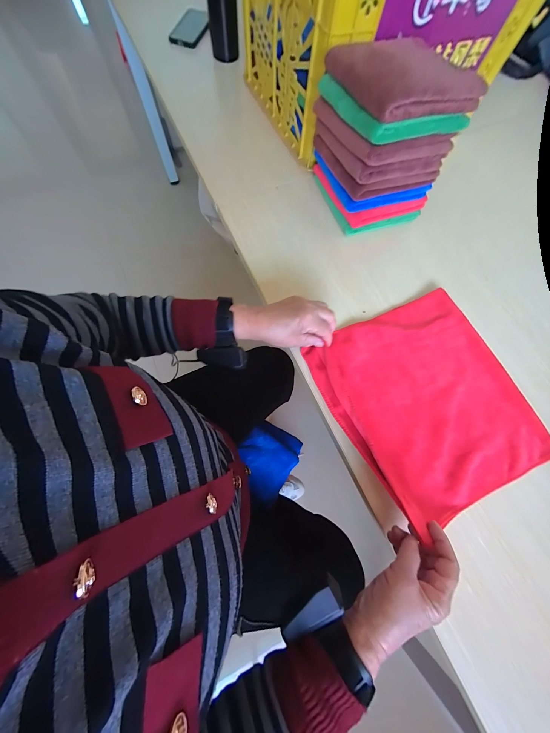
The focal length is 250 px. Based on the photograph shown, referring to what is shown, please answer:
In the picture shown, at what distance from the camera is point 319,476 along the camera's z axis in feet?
3.609

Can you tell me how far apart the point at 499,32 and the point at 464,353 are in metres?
0.648

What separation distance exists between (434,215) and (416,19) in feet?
0.981

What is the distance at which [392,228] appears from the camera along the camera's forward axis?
0.530m

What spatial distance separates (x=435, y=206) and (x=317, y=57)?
1.151ft

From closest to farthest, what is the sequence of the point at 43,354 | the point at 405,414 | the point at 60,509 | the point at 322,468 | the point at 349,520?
1. the point at 60,509
2. the point at 43,354
3. the point at 405,414
4. the point at 349,520
5. the point at 322,468

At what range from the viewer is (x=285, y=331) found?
1.162ft

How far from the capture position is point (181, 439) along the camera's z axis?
8.55 inches

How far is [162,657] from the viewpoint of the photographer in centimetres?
14.4

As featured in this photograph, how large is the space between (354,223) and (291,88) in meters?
0.318

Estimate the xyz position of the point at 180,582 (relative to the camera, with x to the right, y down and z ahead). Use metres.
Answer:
(-0.062, 0.143, 0.167)

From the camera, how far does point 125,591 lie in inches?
5.77

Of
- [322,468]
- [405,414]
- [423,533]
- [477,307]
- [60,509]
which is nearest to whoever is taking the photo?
[60,509]

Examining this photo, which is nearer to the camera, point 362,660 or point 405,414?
point 362,660

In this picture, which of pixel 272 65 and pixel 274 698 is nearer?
pixel 274 698

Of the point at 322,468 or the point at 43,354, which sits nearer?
the point at 43,354

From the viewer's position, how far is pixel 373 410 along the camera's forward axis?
15.35 inches

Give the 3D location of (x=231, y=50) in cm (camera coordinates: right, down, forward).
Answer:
(-12.4, -89.0, 71.4)

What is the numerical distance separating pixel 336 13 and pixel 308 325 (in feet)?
1.550

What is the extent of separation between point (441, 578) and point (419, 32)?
815 mm

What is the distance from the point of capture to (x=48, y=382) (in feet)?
0.546

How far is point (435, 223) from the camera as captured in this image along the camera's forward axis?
548 millimetres

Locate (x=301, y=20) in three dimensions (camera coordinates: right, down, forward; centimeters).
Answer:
(4.5, -58.7, 43.0)
